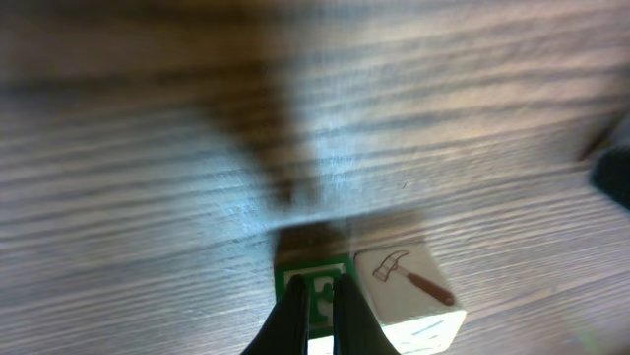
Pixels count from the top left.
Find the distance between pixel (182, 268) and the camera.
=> 0.112 metres
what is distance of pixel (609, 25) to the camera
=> 0.086 metres
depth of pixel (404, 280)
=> 0.115 metres
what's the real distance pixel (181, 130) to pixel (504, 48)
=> 0.087 metres
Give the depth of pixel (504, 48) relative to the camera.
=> 0.084 metres
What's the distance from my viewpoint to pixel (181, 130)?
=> 0.081 metres
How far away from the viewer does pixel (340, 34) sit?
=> 0.074 metres
